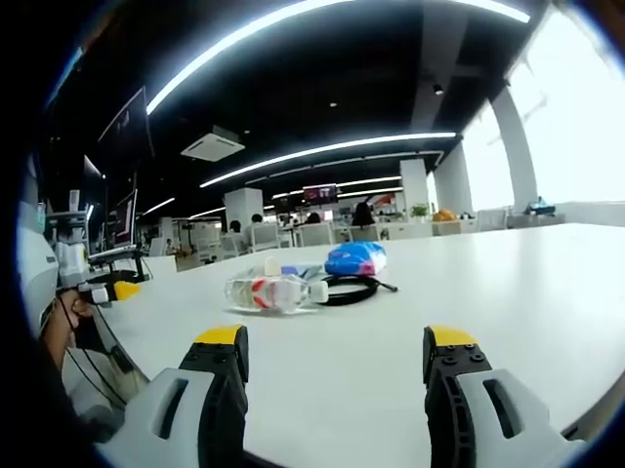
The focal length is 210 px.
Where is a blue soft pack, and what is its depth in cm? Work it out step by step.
Location: (363, 258)
Opposite edges: (328, 258), (386, 258)
Apparent span = 386 − 328 = 58 px
Real span ≈ 14.8 cm
Depth = focal length × real span ÷ apparent span = 210 × 14.8 ÷ 58 = 53.6 cm
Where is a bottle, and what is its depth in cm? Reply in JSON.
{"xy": [283, 292], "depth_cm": 30.0}
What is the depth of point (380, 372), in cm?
14.6
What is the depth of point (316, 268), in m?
0.54
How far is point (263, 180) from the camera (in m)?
5.23
